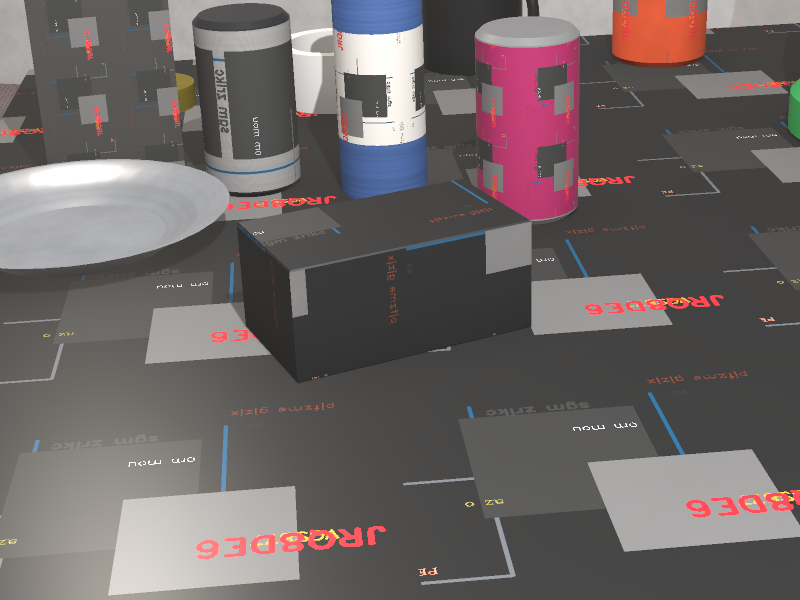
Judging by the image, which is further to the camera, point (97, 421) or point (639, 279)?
point (639, 279)

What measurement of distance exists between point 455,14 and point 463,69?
4.9cm

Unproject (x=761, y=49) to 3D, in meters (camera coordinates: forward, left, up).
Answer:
(1.308, -0.328, 0.227)

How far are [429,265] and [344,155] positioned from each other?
0.837 ft

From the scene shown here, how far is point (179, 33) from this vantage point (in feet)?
14.01

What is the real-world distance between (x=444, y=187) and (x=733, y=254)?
18.9 cm

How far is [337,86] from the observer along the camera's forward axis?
38.04 inches

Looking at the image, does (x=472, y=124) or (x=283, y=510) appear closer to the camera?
(x=283, y=510)

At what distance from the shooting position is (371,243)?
2.427 feet

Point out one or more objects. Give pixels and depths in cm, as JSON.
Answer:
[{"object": "can", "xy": [247, 97], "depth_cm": 96.4}, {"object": "plate", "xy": [100, 214], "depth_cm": 96.5}]

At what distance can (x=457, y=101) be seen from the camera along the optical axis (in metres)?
1.19

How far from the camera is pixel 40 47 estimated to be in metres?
0.99

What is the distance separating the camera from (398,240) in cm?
74.2

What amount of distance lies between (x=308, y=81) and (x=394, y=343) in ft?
1.53

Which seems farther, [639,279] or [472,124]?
[472,124]

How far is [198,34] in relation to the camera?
0.96m

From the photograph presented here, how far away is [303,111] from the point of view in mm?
1180

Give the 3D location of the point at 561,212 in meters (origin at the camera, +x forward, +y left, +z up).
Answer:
(0.927, -0.104, 0.056)
